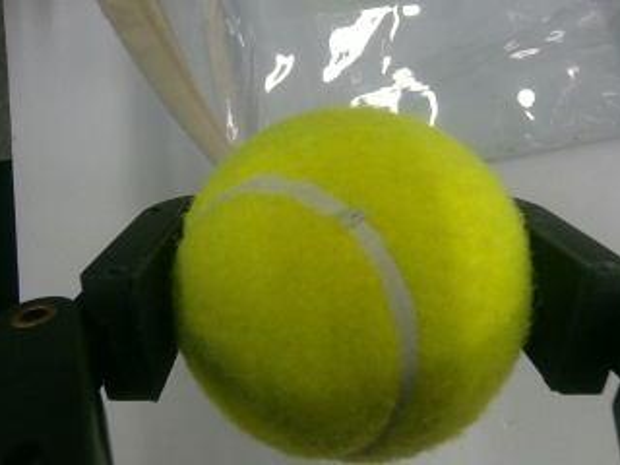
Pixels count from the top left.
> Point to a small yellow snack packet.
No small yellow snack packet visible
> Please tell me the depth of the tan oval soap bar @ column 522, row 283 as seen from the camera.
Not in frame
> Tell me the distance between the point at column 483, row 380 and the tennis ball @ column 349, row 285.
2.8 cm
